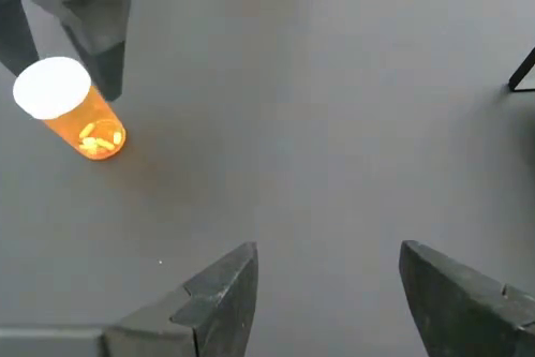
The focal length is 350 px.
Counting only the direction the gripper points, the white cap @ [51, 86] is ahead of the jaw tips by 13.9 centimeters.
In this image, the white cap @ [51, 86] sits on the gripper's left.
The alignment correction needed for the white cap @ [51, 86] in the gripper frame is 17.0 centimeters left and 4.3 centimeters up.
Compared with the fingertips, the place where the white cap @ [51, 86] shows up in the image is higher.
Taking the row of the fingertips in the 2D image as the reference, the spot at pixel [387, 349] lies below it.
